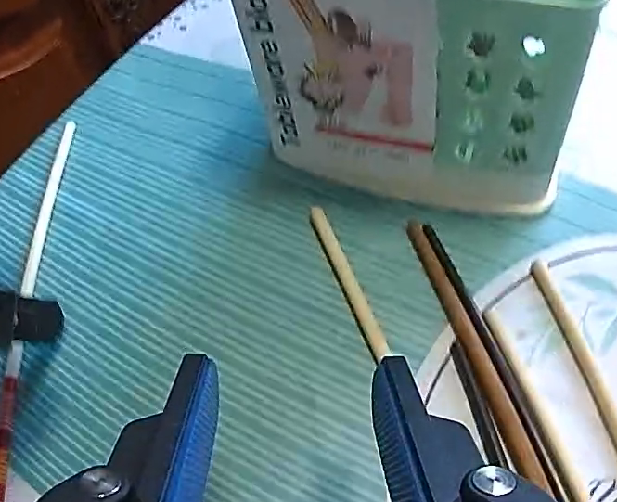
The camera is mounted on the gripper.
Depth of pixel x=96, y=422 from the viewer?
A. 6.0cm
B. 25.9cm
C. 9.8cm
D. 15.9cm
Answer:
D. 15.9cm
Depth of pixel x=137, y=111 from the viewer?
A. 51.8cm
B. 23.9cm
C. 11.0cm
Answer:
B. 23.9cm
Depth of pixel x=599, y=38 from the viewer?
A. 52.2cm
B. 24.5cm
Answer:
B. 24.5cm
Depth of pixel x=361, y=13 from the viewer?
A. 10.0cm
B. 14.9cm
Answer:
B. 14.9cm
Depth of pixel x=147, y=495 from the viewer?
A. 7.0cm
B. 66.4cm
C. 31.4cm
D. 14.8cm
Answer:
A. 7.0cm
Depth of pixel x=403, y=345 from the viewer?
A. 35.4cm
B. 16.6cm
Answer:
B. 16.6cm
